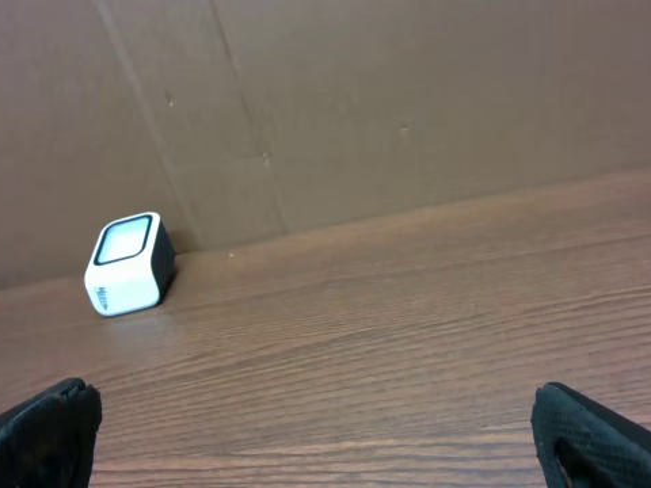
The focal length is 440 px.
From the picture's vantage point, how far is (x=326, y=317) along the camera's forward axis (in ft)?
1.455

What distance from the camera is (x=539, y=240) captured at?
1.540 ft

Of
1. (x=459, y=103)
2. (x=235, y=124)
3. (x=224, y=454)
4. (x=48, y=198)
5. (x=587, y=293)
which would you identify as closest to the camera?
(x=224, y=454)

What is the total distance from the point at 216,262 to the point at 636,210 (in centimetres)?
52.4

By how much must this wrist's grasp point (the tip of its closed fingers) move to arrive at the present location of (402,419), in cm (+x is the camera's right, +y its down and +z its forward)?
(5.4, 8.9, 21.4)

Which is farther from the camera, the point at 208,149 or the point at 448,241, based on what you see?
the point at 208,149

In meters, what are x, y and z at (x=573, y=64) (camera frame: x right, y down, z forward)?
(0.293, -0.212, 0.516)

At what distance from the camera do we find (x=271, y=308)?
0.486 m

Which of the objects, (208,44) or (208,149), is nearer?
(208,44)

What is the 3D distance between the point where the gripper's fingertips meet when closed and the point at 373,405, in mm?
250

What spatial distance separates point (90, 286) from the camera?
54.4 centimetres

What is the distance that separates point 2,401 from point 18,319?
8.57 inches

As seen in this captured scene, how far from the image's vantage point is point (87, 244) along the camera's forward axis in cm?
71.9

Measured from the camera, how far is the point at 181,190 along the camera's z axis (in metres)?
0.653

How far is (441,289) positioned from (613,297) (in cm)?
14.4

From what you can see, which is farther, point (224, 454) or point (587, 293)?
point (587, 293)

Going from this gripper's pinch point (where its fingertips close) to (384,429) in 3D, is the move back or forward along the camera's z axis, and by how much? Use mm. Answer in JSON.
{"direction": "forward", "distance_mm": 211}

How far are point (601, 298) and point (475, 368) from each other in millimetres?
130

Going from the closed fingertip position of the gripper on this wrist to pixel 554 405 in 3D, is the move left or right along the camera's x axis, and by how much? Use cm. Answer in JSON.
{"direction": "right", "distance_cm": 4.6}

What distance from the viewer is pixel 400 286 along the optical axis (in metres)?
0.457

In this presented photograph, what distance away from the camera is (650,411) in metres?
0.268

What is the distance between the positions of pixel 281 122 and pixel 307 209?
128 millimetres

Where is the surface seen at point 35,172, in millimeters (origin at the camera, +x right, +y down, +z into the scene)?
(-445, -109, 669)

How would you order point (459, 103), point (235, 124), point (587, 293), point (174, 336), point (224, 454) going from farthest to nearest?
point (235, 124), point (459, 103), point (174, 336), point (587, 293), point (224, 454)

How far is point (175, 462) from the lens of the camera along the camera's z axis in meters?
0.327

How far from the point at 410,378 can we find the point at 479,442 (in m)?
0.075

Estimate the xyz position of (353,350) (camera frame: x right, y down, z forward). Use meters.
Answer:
(0.025, 0.094, 0.389)
